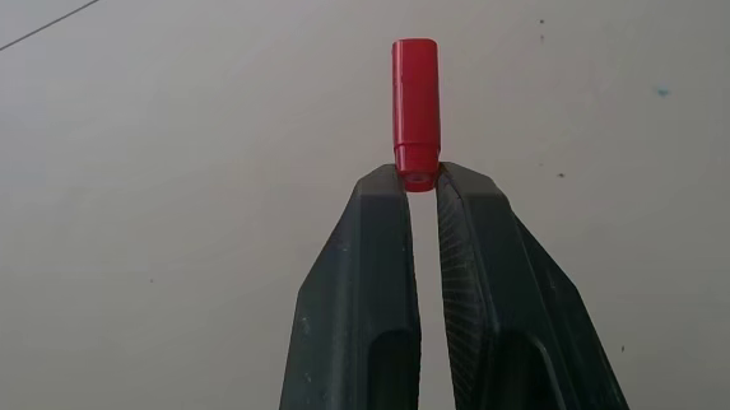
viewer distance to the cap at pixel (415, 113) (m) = 0.10
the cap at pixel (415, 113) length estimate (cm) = 3
